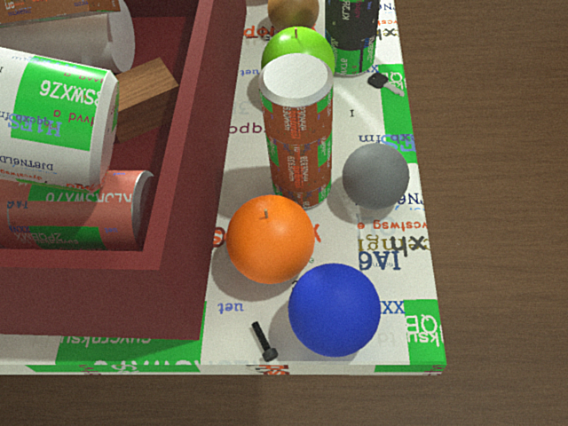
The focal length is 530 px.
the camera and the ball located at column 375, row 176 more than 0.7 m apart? No
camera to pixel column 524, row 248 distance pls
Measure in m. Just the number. 1.193
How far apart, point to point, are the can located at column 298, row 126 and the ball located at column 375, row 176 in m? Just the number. 0.084
